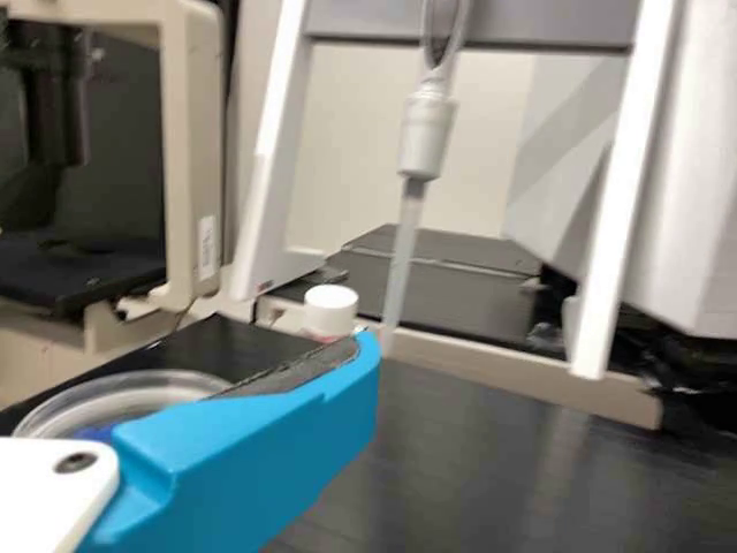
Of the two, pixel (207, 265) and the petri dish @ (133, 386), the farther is pixel (207, 265).
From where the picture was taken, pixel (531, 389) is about forty-one centimetres away.
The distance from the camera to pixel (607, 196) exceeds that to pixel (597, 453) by eight centimetres.
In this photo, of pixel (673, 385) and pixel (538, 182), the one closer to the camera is pixel (673, 385).
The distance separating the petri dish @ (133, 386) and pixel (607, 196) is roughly thirty-two centimetres.
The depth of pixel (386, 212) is one hundred twenty-two centimetres.
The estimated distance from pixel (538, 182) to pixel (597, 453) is thirty-five centimetres.
